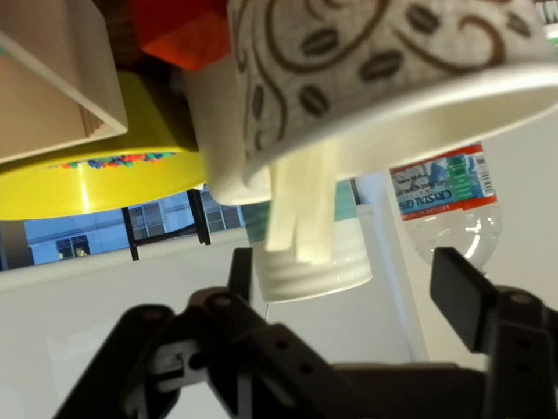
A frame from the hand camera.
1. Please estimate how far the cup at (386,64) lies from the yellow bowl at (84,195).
Straight line: 341mm.
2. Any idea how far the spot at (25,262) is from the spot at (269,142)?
That's roughly 905mm.
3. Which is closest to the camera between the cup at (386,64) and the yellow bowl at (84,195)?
the cup
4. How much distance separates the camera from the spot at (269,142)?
98mm or so.
